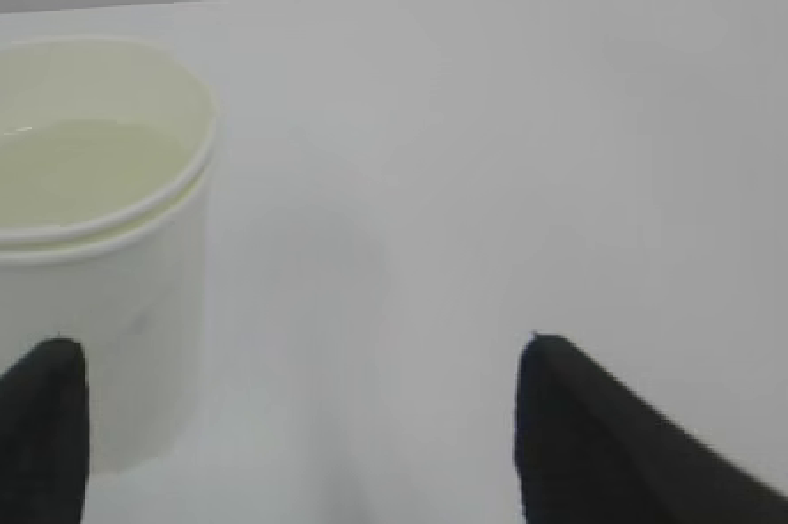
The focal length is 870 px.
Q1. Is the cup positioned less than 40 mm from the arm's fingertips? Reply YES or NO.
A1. NO

